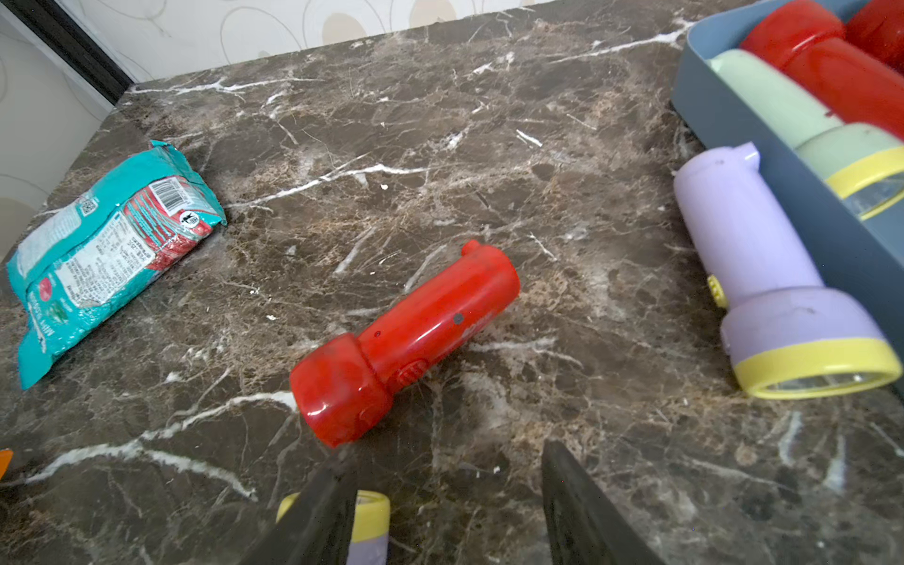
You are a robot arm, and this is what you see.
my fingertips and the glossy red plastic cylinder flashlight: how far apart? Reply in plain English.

Approximately 2.5 inches.

